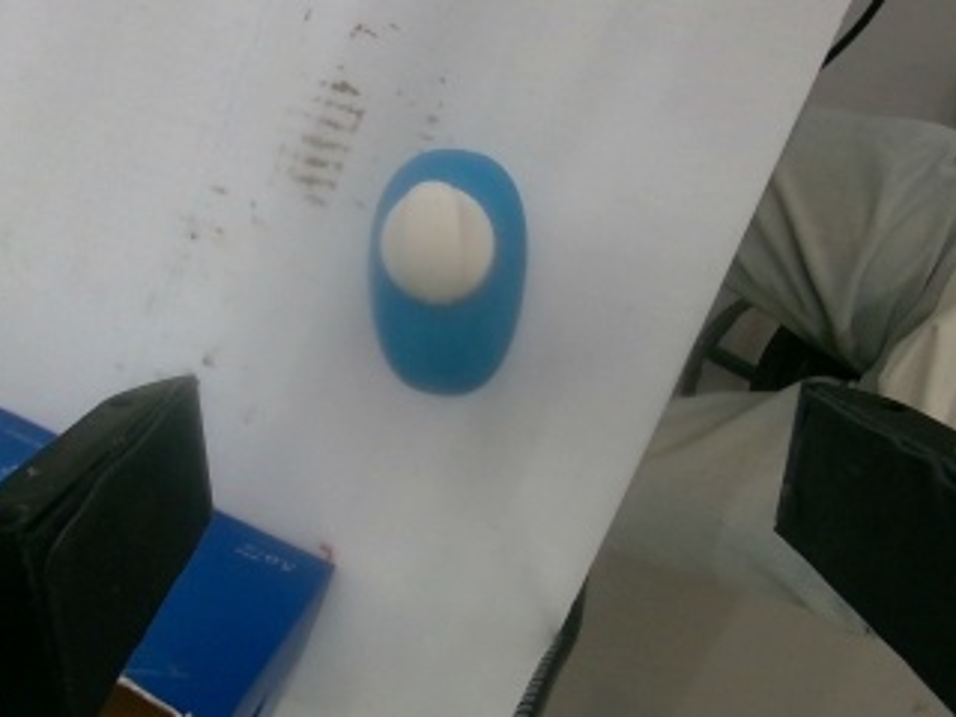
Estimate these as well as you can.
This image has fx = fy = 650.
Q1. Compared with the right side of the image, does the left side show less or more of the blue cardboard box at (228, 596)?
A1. more

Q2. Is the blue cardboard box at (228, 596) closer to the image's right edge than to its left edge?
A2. no

